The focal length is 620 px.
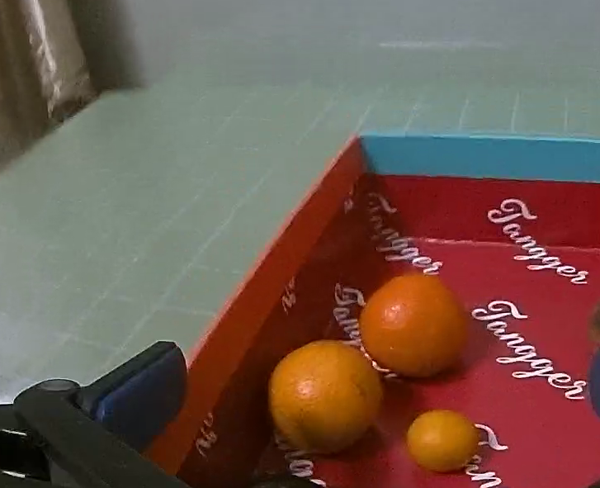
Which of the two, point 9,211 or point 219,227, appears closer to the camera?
point 219,227

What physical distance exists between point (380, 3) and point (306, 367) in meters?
0.414

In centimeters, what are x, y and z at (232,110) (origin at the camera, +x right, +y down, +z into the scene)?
(-5.9, -11.2, 51.6)

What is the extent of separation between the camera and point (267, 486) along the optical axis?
17.4cm

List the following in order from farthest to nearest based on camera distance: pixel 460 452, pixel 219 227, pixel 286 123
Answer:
pixel 286 123, pixel 219 227, pixel 460 452

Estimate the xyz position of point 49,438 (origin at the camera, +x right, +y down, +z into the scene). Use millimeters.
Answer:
(-37, 28, 82)

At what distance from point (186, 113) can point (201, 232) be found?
20.8cm

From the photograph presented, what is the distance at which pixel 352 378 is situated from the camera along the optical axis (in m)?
0.197

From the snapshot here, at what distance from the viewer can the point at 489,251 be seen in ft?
0.945

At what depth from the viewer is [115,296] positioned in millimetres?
316

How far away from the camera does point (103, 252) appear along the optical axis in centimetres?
35.7

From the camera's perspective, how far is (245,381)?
0.205 meters

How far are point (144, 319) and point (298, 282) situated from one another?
95 mm

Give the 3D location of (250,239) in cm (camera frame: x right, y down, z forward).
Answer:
(-2.7, -0.2, 34.0)

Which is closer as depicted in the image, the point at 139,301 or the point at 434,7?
the point at 139,301

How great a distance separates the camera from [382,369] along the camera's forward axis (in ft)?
0.779

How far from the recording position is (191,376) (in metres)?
0.177

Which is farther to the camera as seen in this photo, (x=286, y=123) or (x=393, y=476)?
(x=286, y=123)

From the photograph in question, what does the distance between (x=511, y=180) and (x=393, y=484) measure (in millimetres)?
151

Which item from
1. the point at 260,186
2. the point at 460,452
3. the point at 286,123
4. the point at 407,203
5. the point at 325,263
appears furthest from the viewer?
the point at 286,123

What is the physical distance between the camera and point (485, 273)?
0.276m

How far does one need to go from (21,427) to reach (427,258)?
233 mm

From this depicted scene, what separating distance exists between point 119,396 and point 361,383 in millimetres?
105
